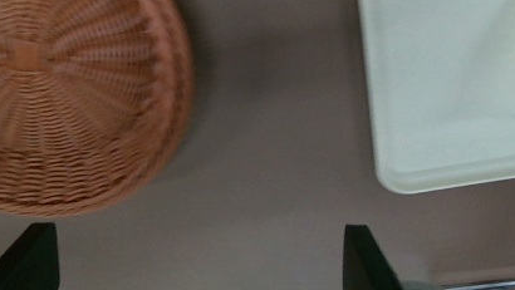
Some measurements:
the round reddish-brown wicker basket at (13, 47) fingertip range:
0.33 metres.
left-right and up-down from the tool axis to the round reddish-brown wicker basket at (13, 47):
Left: 0.19 metres, up: 0.03 metres.
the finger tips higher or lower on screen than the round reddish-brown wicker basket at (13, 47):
Lower.
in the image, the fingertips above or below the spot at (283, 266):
Above.
